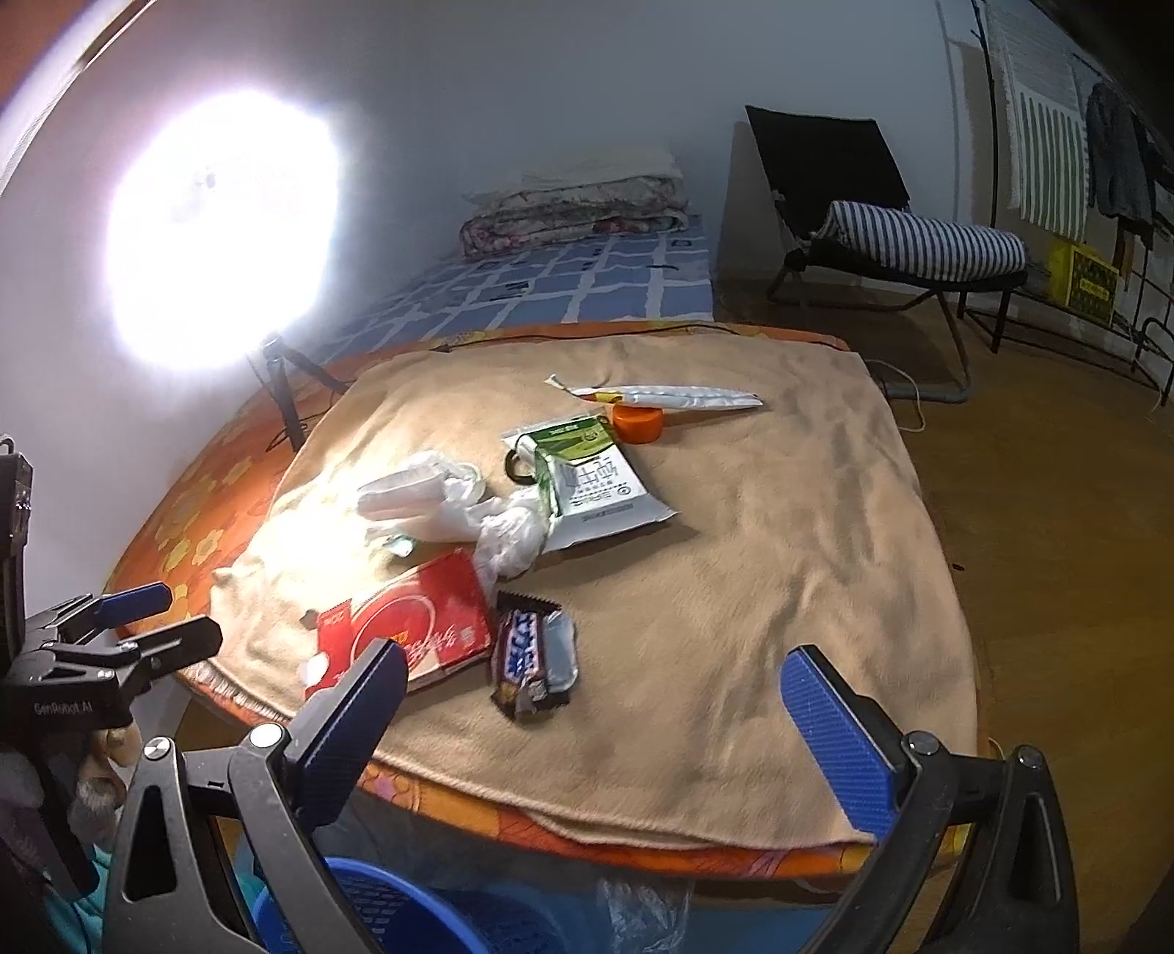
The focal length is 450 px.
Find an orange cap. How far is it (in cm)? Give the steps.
Position in the image: (637, 425)
Edges: (613, 423), (663, 423)
Span in pixels = 663 − 613 = 50 px
Real span ≈ 4.5 cm
Distance from the camera = focal length × real span ÷ span in pixels = 450 × 4.5 ÷ 50 = 40.5 cm
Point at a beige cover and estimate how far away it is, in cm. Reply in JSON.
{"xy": [800, 534], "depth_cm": 30.5}
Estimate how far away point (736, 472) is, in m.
0.358
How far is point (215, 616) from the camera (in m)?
0.331
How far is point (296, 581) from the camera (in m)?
0.346
